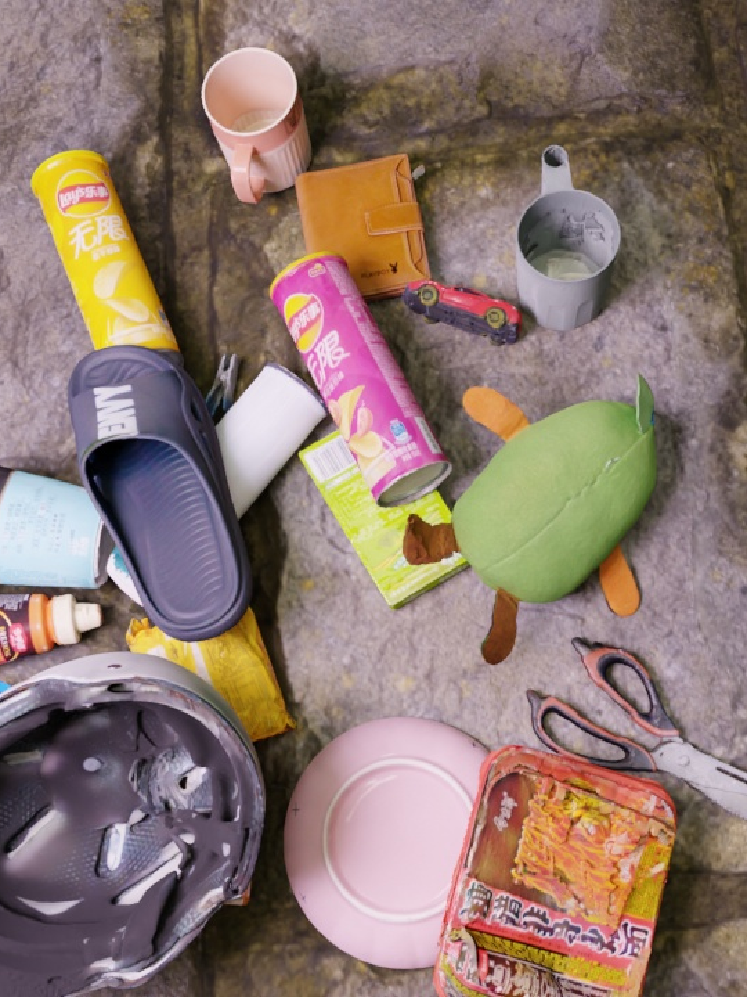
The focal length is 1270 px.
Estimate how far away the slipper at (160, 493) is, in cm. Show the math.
Edges: (120, 346), (196, 642)
Actual span parallel to the image plane ≈ 23.7 cm
Apparent span = √((196 - 120)² + (642 - 346)²) = 306 px
Depth = focal length · actual span / apparent span = 1270 · 23.7 / 306 = 98.4 cm
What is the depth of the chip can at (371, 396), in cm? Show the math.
Edges: (299, 260), (420, 498)
Actual span parallel to the image plane ≈ 22.0 cm
Apparent span = √((420 - 299)² + (498 - 260)²) = 267 px
Depth = focal length · actual span / apparent span = 1270 · 22.0 / 267 = 104.6 cm
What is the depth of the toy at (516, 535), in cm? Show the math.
Edges: (492, 388), (492, 664)
Actual span parallel to the image plane ≈ 22.0 cm
Apparent span = 664 - 388 = 276 px
Depth = focal length · actual span / apparent span = 1270 · 22.0 / 276 = 101.2 cm
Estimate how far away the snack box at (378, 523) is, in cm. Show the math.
Edges: (335, 431), (431, 588)
Actual span parallel to the image plane ≈ 15.4 cm
Apparent span = √((431 - 335)² + (588 - 431)²) = 184 px
Depth = focal length · actual span / apparent span = 1270 · 15.4 / 184 = 106.3 cm
